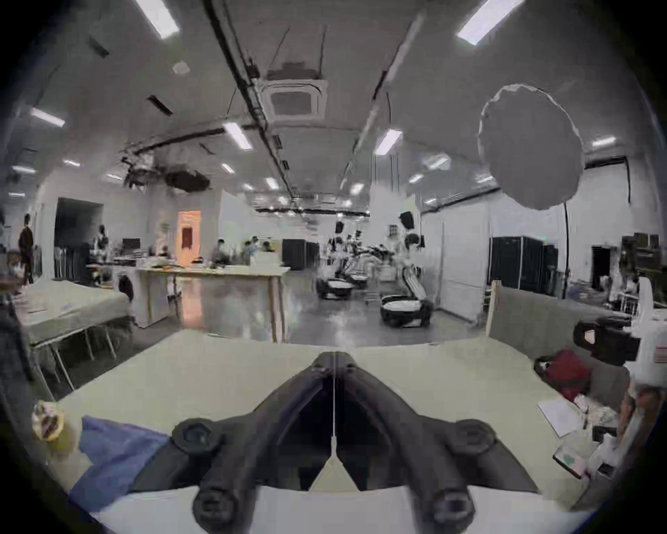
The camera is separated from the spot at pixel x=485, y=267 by 2.175 m.
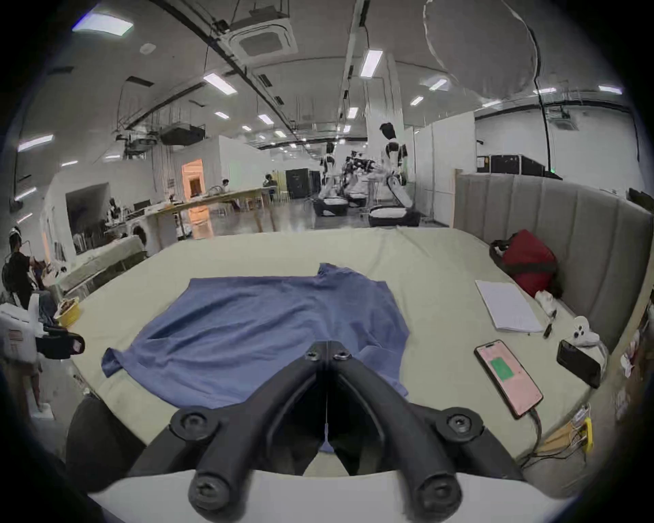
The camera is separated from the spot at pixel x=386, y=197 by 4.866 m.
